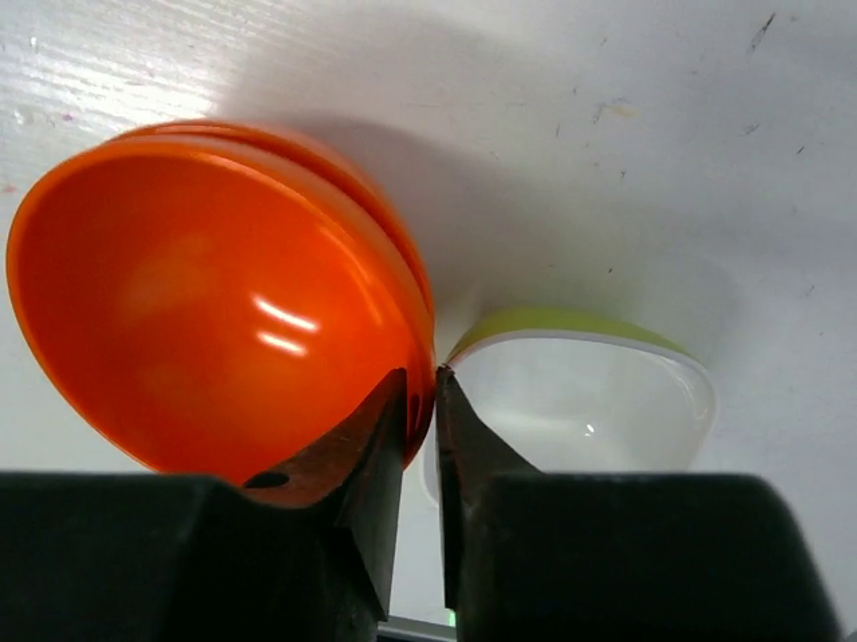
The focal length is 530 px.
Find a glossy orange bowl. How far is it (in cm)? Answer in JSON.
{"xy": [212, 301], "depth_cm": 16.5}
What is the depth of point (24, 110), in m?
0.176
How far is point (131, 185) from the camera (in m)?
0.128
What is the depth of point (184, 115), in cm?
17.5
